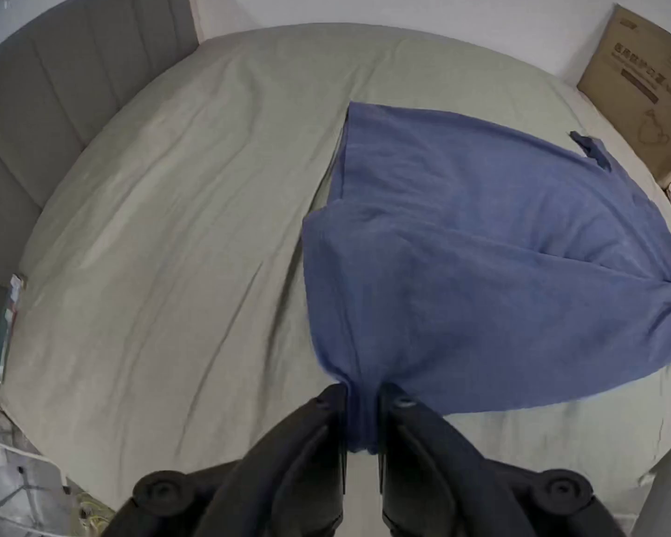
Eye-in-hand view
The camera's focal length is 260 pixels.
distance from camera to the point at (365, 200)? Answer: 22.6 cm
I want to know how far the point at (159, 431) is from the point at (311, 107). Answer: 39.8 cm
From this vantage point, how far off is the point at (564, 328)? Answer: 15.7 cm
Depth ordering question: the point at (159, 431) in front of the point at (311, 107) relative to the camera? Answer yes or no. Answer: yes
So how far is the point at (245, 253) from the point at (564, 328)? Answer: 27.4 cm
how far the point at (365, 200) from the point at (287, 293) Answer: 10.4 cm
